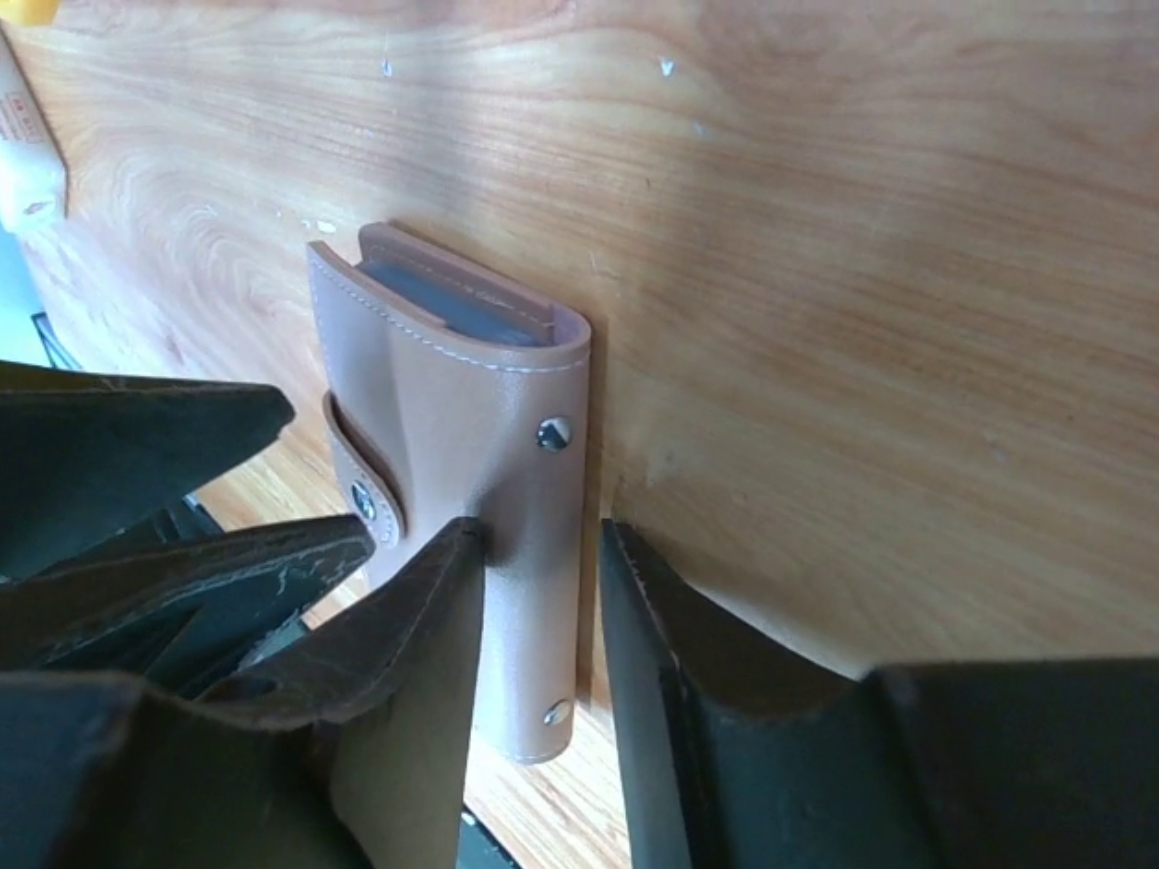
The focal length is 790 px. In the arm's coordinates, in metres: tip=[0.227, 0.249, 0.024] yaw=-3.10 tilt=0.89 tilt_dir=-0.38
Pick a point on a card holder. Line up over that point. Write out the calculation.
Card holder: pixel (458, 351)
Where the gripper would land: (519, 534)
Error right in the image ≈ -0.007 m
Error up in the image ≈ 0.037 m
Image right, in the arm's axes = (cos(yaw), sin(yaw)) = (cos(-3.10), sin(-3.10)) = (-0.999, -0.042)
Image up, in the arm's axes = (-sin(yaw), cos(yaw)) = (0.042, -0.999)
Move = error right · image right + error up · image up = -0.007 · (-0.999, -0.042) + 0.037 · (0.042, -0.999) = (0.009, -0.037) m
Target = tip + move = (0.227, 0.249) + (0.009, -0.037) = (0.236, 0.212) m
Distance to move = √(0.009² + (-0.037)²) = 0.038 m
Lined up before moving (within 0.02 m)? 0.038 ≥ 0.02, so no
